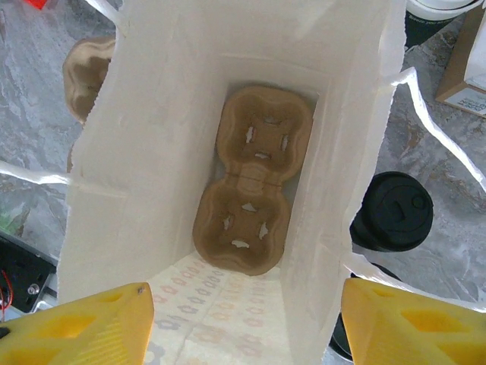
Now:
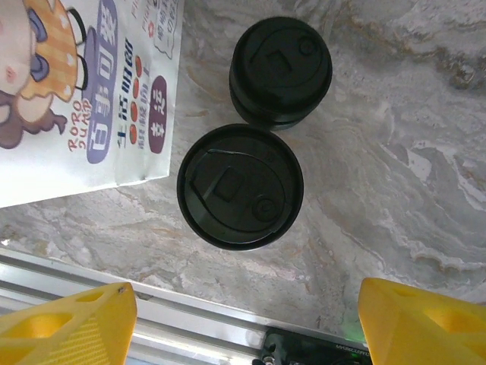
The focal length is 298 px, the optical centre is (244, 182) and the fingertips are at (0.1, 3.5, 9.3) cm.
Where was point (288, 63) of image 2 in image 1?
[403, 212]
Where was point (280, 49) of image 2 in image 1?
[398, 200]
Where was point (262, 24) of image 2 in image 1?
[386, 179]
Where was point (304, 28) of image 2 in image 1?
[418, 188]
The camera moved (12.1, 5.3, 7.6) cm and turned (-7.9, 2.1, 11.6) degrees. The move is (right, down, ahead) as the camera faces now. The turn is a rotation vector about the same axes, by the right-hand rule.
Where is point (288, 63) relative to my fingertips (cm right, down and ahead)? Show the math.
Match in image 1: (403, 212)
Lens distortion: small
With the camera's turn undone = (403, 212) rotated by (7.9, -2.1, -11.6) degrees = (388, 140)
Shift in x = 388 - 288 = 100 px
Pixels from centre = 388 - 244 = 144 px
Depth = (focal length · move right - pixels from centre · move ahead) / shift = (298 · 12.1 - 144 · 7.6) / 100 = (3605.8 - 1094.4) / 100 = 2511.4 / 100 = 25.1 cm
Right of the camera ≈ 3.8 cm
Down from the camera ≈ -10.2 cm
From the fingertips = (right, down, depth) - fingertips = (3.8, -10.2, 25.1) - (0.1, 3.5, 9.3) = (3.7, -13.7, 15.8) cm
Between the fingers? no
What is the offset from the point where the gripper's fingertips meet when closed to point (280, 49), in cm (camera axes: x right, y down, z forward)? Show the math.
Match in image 1: (398, 200)
Lens distortion: small
With the camera's turn undone = (398, 200) rotated by (7.9, -2.1, -11.6) degrees = (382, 129)
Shift in x = 382 - 280 = 102 px
Pixels from centre = 382 - 244 = 138 px
Depth = (focal length · move right - pixels from centre · move ahead) / shift = (298 · 12.1 - 138 · 7.6) / 102 = (3605.8 - 1048.8) / 102 = 2557 / 102 = 25.1 cm
Right of the camera ≈ 3.1 cm
Down from the camera ≈ -11.4 cm
From the fingertips = (right, down, depth) - fingertips = (3.1, -11.4, 25.1) - (0.1, 3.5, 9.3) = (3.0, -14.9, 15.8) cm
Between the fingers? no
